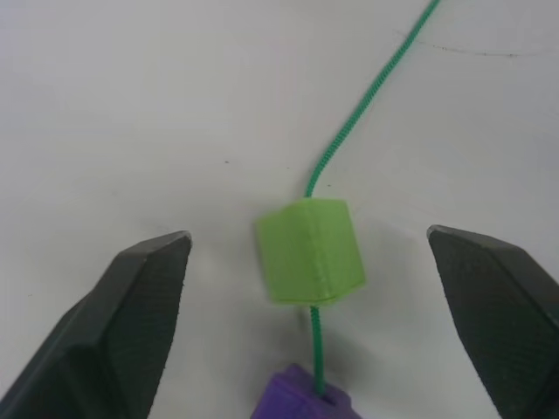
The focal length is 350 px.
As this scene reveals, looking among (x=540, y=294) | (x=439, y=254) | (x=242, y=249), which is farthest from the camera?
(x=242, y=249)

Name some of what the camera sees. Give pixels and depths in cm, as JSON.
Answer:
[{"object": "threaded lime green block", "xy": [310, 250], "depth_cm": 9.0}, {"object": "purple block", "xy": [301, 397], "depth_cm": 8.7}]

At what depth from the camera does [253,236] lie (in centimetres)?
11.3

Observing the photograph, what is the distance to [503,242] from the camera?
0.077m

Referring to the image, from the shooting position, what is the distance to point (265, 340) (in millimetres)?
106

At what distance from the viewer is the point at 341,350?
4.13 inches

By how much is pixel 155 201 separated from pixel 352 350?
79mm

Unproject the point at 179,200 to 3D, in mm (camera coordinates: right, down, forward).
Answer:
(-33, -2, 114)

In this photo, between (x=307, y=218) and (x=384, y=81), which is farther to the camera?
(x=384, y=81)

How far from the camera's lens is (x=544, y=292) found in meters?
0.062

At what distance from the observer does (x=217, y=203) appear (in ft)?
0.374

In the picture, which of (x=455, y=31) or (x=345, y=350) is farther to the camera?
(x=455, y=31)

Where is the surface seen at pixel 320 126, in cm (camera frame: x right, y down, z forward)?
(1.4, -2.8, 11.8)

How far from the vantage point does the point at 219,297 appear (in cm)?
10.9

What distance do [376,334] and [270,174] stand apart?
6.1 cm

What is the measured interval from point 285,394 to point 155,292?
4.4cm

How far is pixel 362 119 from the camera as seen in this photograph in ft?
0.388

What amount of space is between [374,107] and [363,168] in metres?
0.022
